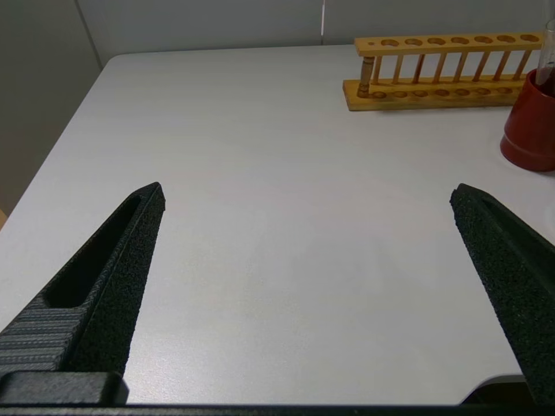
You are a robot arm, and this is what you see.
Query: The point at column 318, row 245 and the point at column 501, row 351: which is further from the camera? Reply in plain English.
Result: In this photo, of the point at column 318, row 245 and the point at column 501, row 351, the more distant one is the point at column 318, row 245.
Query: From where the camera is, is the point at column 438, row 325 the more distant one compared to the point at column 41, row 194? Return a boolean.
Result: false
Query: Tell me how far into the scene the point at column 245, row 242 sits, measured from the camera. Give it in inches. Reply in plain English.
Result: Seen from the camera, the point at column 245, row 242 lies at a depth of 12.0 in.
Query: Distance of the point at column 496, row 212 relative to the point at column 318, row 245, in inches? Reply in plain English.
Result: The estimated distance from the point at column 496, row 212 to the point at column 318, row 245 is 8.3 in.
Query: closest to cam between the point at column 535, row 278 and the point at column 496, row 212? Reply in plain English.
Result: Of the point at column 496, row 212 and the point at column 535, row 278, the one nearer the lens is the point at column 535, row 278.
